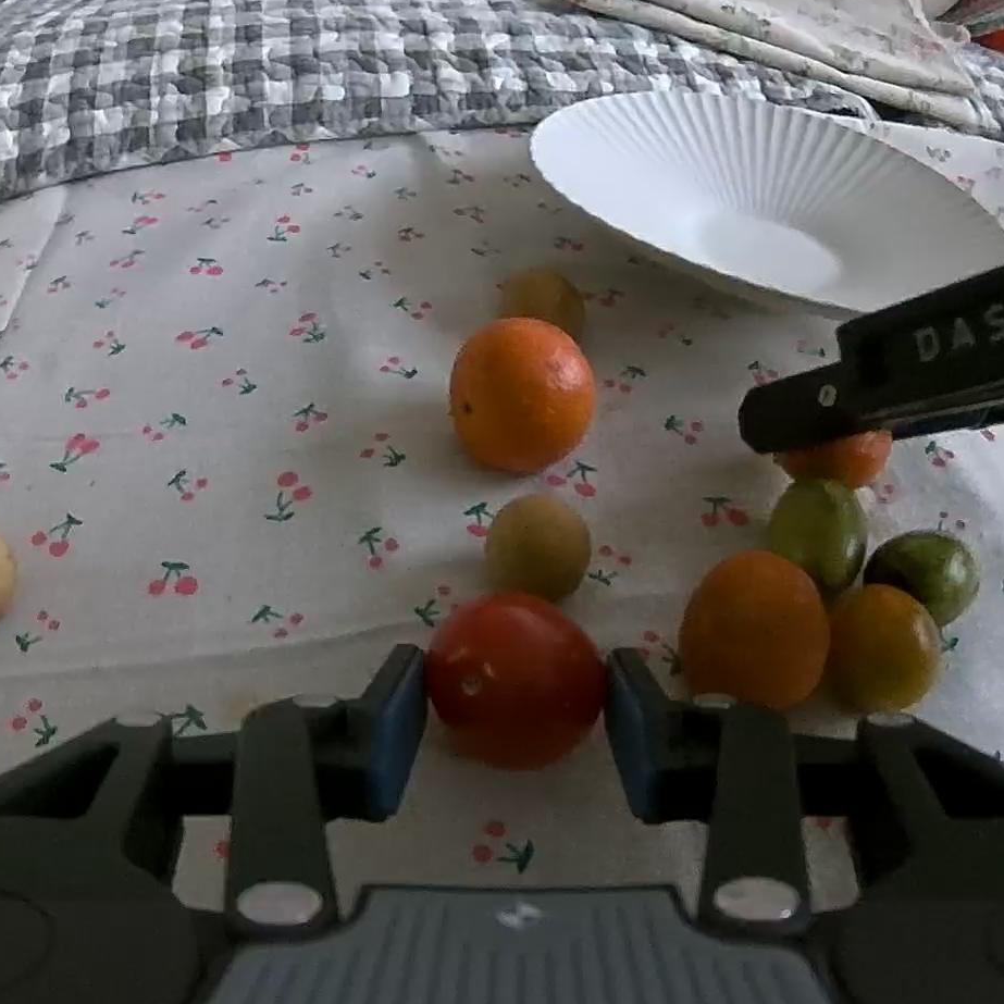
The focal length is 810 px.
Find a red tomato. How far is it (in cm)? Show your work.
Pixel: (512, 673)
Endpoints: (471, 601), (559, 757)
Size in pixels = sqrt((559 - 471)**2 + (757 - 601)**2) = 179 px
Actual size ~ 3.2 cm
Depth = focal length * actual size / size in pixels = 810 * 3.2 / 179 = 14.5 cm
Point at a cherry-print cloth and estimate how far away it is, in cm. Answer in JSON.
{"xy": [180, 379], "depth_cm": 25.9}
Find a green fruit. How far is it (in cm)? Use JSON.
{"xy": [929, 566], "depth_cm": 18.3}
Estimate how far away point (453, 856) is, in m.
0.150
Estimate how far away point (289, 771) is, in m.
0.082
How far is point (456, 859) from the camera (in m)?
0.150
